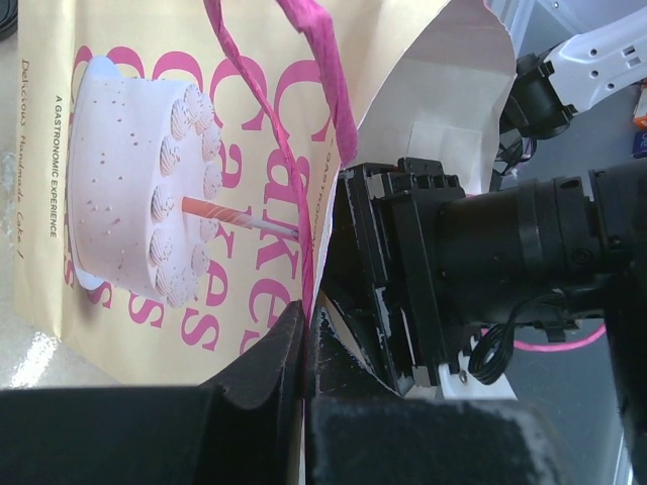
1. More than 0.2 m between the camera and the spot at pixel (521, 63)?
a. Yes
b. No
a
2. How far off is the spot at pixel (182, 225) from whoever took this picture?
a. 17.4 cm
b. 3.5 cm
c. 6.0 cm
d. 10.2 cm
a
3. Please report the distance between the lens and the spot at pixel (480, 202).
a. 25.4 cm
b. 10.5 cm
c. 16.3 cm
c
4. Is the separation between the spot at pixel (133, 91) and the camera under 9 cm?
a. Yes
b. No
b
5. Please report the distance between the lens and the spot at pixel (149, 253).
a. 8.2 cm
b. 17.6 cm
b
